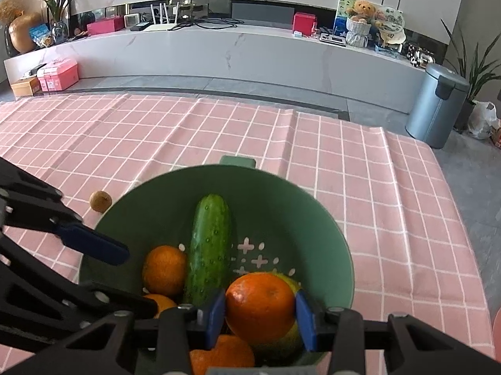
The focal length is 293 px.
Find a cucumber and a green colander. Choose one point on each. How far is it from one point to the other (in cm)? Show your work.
Cucumber: pixel (210, 247), depth ≈ 22.1 cm
Green colander: pixel (305, 212), depth ≈ 23.6 cm
Offset in the image plane ≈ 7.9 cm
Depth offset = 23.6 - 22.1 = 1.5 cm
Straight-line distance = sqrt(offset in the image plane^2 + depth offset^2) = sqrt(7.9^2 + 1.5^2) = 8.0 cm
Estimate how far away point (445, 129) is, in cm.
116.9
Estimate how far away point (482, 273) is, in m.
0.775
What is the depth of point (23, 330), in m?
0.079
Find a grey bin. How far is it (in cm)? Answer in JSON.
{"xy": [438, 104], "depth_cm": 108.3}
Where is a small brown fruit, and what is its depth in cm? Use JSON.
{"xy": [100, 201], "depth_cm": 29.3}
